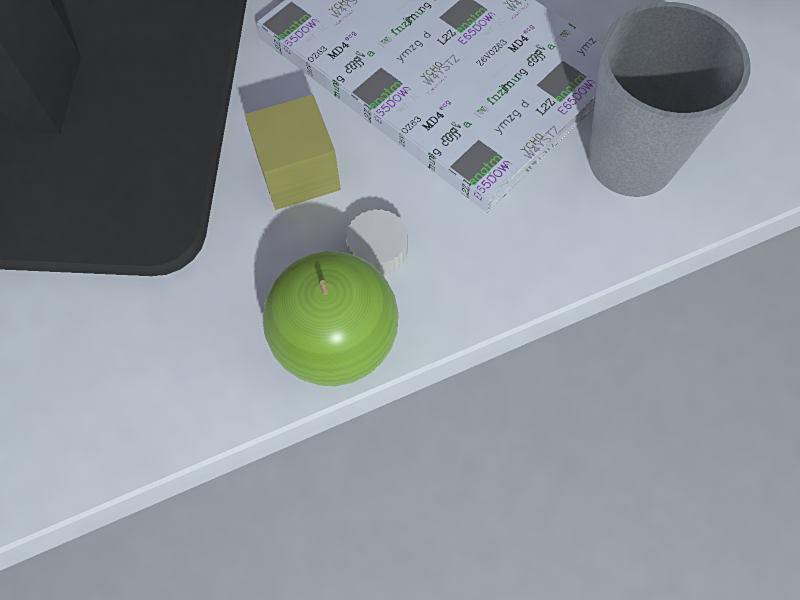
How far away from the viewer does the spot at (400, 301) sit?
1. 0.433 m
2. 0.248 m
3. 0.143 m
1.
Tell me the distance between the camera and the cup near (665, 77).
1. 0.267 m
2. 0.438 m
2.
Quick one: depth of the cube near (294, 151)?
1. 0.426 m
2. 0.600 m
1.
How far into the scene is the cap near (378, 240), counting from the camera?
1. 0.147 m
2. 0.430 m
3. 0.252 m
4. 0.736 m
2.
how far away is the book near (449, 78) from the camera in this shot
1. 0.475 m
2. 0.744 m
1.
How far is the spot at (352, 433) from me, looking through this camera?
1. 0.313 m
2. 1.083 m
3. 0.583 m
2.
What's the camera depth reading for the spot at (320, 439)?
1. 1.615 m
2. 2.415 m
3. 0.722 m
4. 1.080 m
4.
What's the spatial distance between the cube near (294, 151) and the cup near (665, 77)?
1. 0.201 m
2. 0.329 m
3. 0.122 m
4. 0.074 m
1.
